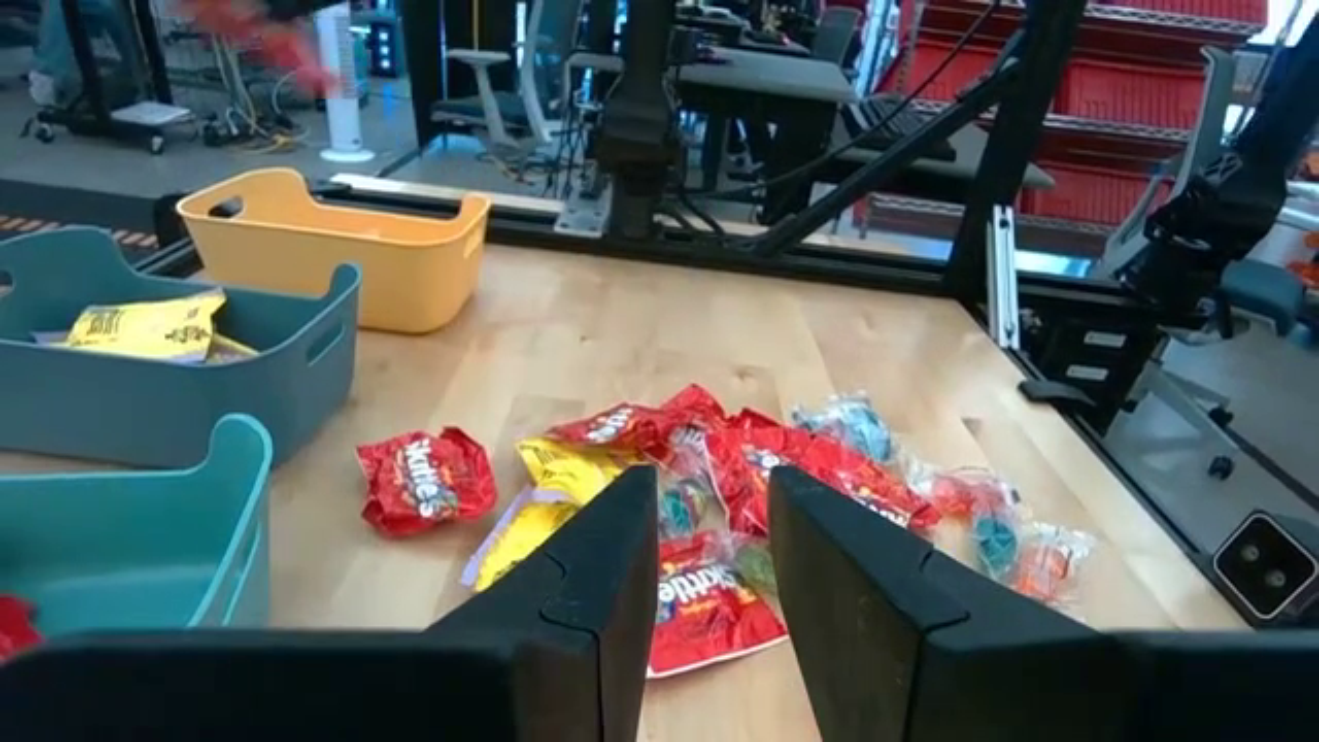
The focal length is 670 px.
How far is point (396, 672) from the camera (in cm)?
3.5
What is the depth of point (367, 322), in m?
0.50
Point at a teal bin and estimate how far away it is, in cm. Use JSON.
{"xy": [93, 405], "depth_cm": 31.7}
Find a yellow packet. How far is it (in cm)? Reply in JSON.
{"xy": [161, 330], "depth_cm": 39.5}
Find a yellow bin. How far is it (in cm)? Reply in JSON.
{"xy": [273, 248], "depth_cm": 46.5}
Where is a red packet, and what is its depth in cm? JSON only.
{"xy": [427, 475], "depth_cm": 35.1}
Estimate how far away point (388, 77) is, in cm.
456.2
